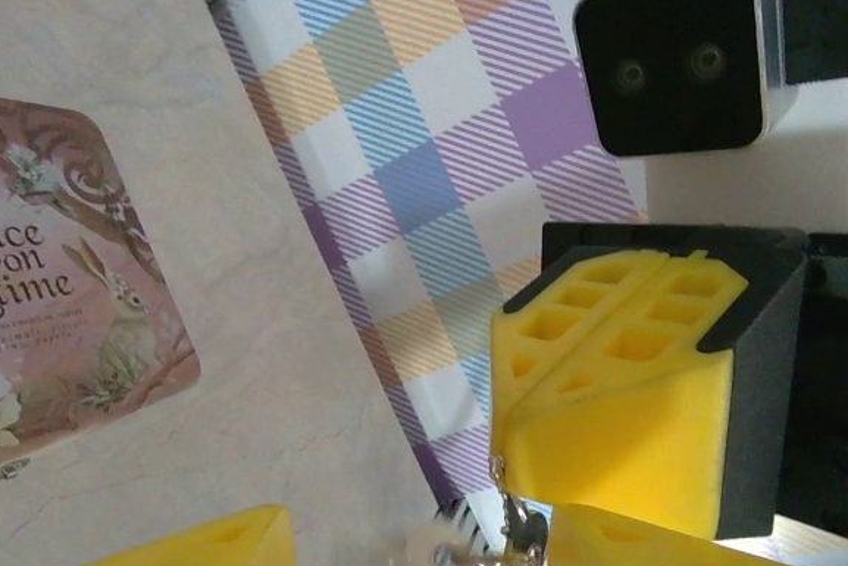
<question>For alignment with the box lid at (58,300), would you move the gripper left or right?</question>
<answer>Left.</answer>
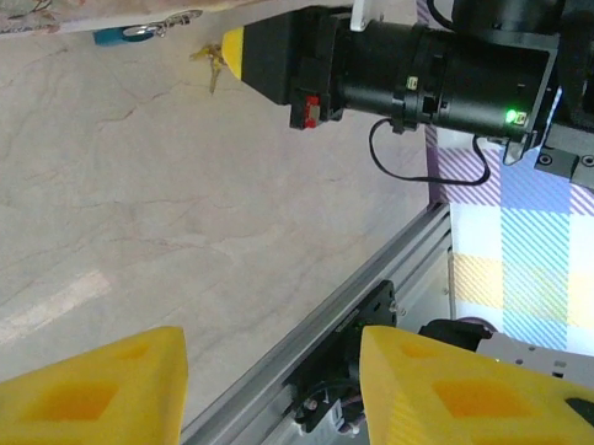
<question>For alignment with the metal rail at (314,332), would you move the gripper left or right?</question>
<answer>Right.</answer>
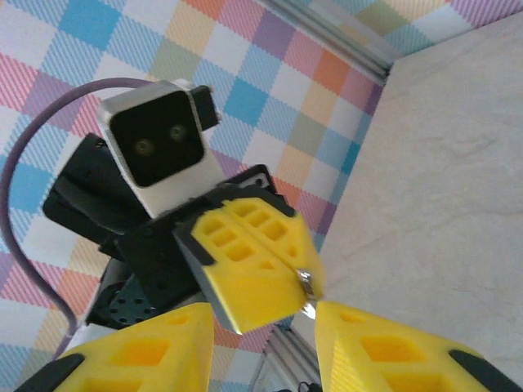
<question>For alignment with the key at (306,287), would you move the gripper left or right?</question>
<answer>Right.</answer>
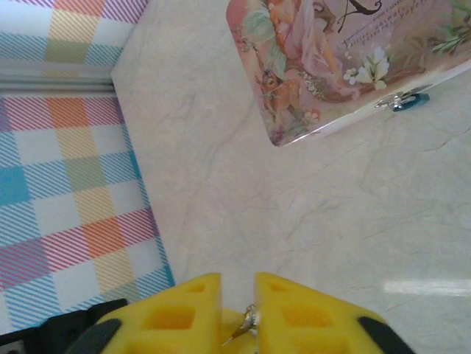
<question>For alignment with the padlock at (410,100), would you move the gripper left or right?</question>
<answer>Right.</answer>
